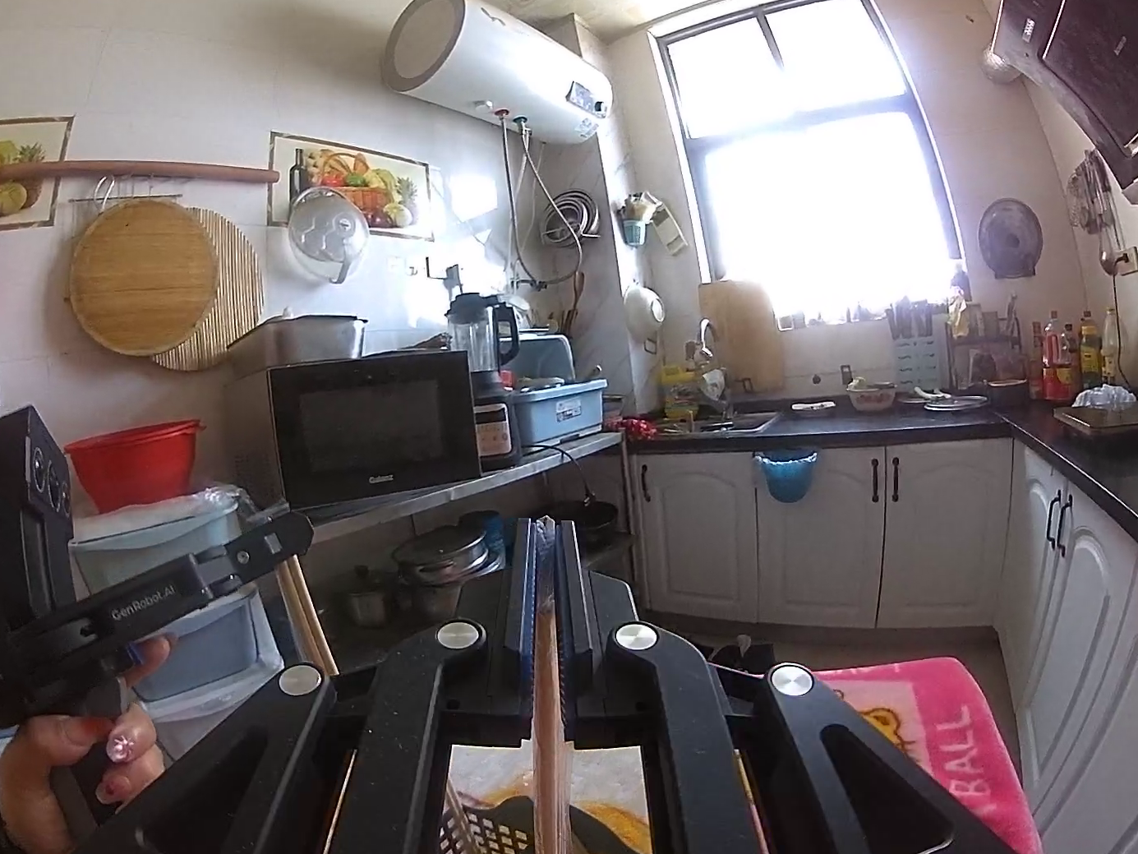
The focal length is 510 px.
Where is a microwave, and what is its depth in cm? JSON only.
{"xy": [344, 430], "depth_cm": 86.1}
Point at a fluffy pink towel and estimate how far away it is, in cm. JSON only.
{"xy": [928, 704], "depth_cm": 37.8}
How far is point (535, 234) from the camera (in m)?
1.917
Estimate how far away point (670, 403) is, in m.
2.029
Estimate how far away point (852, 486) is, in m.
1.232
